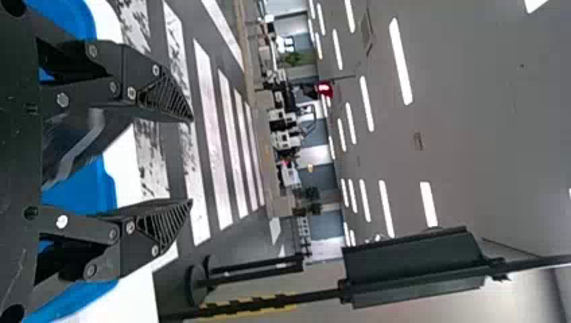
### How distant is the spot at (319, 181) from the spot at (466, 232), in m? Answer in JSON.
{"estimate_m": 10.28}

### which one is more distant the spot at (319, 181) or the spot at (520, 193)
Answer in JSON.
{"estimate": "spot at (319, 181)"}

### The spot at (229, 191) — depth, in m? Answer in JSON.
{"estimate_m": 3.82}

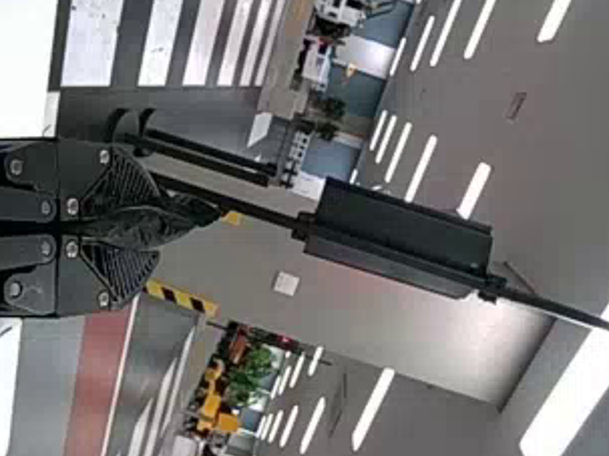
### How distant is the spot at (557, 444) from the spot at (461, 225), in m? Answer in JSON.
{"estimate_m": 1.33}

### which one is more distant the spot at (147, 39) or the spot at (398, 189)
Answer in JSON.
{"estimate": "spot at (398, 189)"}

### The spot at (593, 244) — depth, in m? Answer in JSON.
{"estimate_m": 2.40}

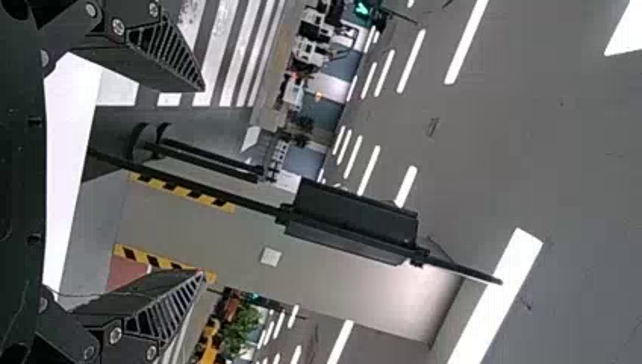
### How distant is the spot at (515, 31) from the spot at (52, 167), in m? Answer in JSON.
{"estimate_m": 3.64}

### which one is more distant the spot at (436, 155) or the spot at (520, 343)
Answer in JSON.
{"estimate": "spot at (436, 155)"}

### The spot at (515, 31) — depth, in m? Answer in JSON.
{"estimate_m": 3.03}

